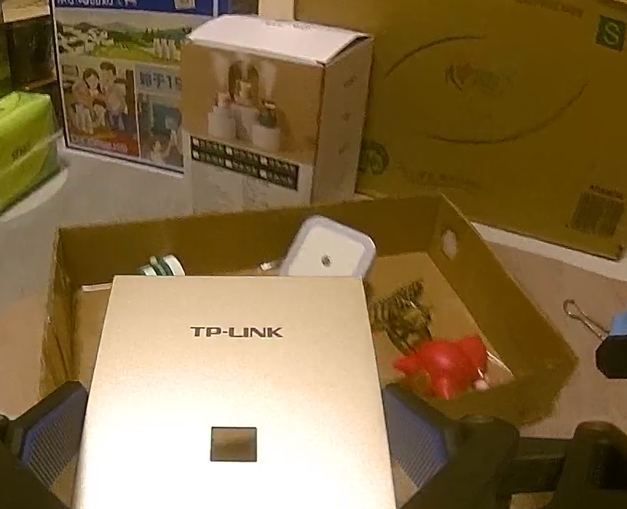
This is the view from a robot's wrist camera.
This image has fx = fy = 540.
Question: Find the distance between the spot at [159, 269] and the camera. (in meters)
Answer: 0.41 m

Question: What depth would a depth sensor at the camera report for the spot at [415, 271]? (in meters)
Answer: 0.49 m

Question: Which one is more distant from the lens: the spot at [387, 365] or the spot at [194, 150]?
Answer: the spot at [194, 150]

